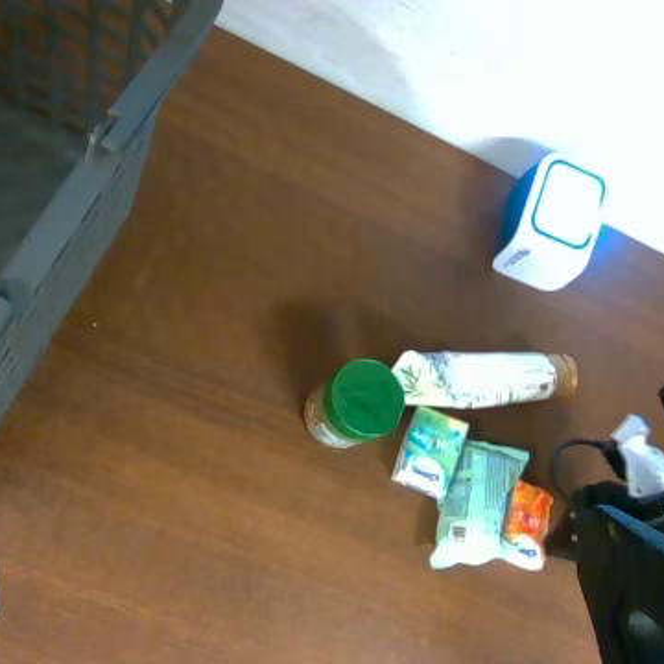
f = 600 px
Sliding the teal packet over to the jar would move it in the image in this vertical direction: up.
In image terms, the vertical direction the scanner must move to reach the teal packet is down.
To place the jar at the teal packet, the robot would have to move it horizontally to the right in the image.
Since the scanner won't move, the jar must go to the right in the image to meet it.
